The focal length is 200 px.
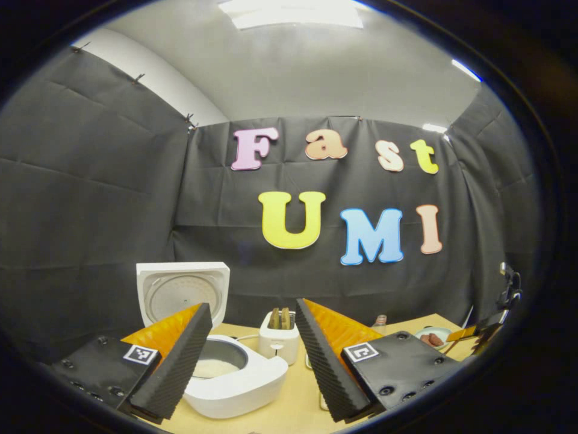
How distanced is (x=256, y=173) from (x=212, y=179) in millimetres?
274

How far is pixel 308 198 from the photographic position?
1.004 m

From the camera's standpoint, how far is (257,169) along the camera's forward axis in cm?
107.4

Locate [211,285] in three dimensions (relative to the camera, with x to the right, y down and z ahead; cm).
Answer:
(-19.9, 20.7, 44.6)

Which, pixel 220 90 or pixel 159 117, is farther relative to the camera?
pixel 220 90

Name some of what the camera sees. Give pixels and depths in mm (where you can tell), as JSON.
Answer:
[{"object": "lid", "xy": [182, 289], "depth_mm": 392}, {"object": "rice cooker", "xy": [234, 377]}]

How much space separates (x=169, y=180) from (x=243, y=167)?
0.474 m

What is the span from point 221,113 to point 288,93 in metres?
1.219

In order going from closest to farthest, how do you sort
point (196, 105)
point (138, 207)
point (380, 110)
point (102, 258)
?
1. point (102, 258)
2. point (138, 207)
3. point (196, 105)
4. point (380, 110)

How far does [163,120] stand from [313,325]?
134.9cm

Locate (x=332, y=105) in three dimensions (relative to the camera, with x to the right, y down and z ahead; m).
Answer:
(0.717, -1.825, 2.332)

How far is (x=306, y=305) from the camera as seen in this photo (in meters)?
0.139

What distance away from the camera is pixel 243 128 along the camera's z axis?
1165 mm

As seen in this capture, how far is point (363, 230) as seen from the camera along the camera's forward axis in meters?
0.954

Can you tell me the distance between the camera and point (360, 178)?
102.5cm

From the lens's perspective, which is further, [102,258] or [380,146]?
[380,146]

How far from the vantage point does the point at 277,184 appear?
1.041 meters

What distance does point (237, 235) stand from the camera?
3.203 feet
